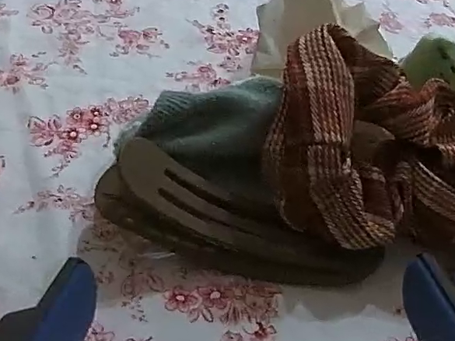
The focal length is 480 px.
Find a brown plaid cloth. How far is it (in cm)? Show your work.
Location: (372, 186)
Edge pixels: (354, 249), (400, 68)
Apparent size = sqrt((400 - 354)^2 + (249 - 68)^2) = 187 px
Real size ≈ 6.9 cm
Depth = focal length * real size / apparent size = 480 * 6.9 / 187 = 17.7 cm
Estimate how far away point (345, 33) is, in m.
0.173
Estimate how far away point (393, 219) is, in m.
0.165
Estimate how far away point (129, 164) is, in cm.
15.4
